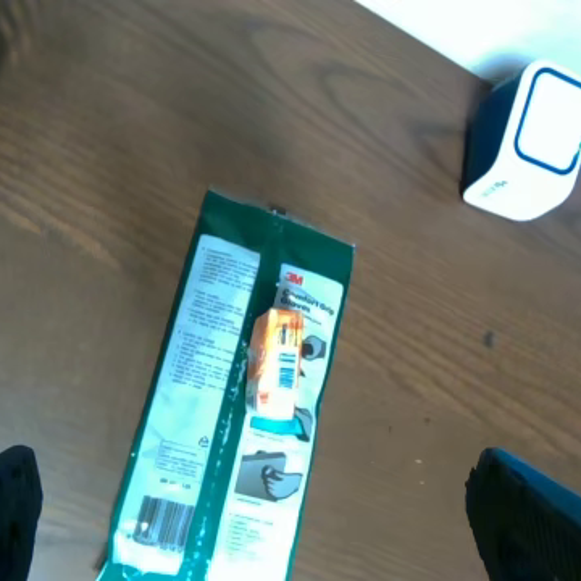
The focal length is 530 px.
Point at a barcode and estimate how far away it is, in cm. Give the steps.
Pixel: (162, 526)
Edges: (139, 518), (187, 530)
Size in pixels = sqrt((187 - 139)^2 + (530 - 518)^2) = 49 px
Physical size ≈ 3.4 cm
Distance from the camera = focal length * physical size / size in pixels = 530 * 3.4 / 49 = 36.8 cm
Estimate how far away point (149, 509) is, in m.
0.356
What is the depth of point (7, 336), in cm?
36.0
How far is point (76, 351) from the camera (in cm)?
37.3
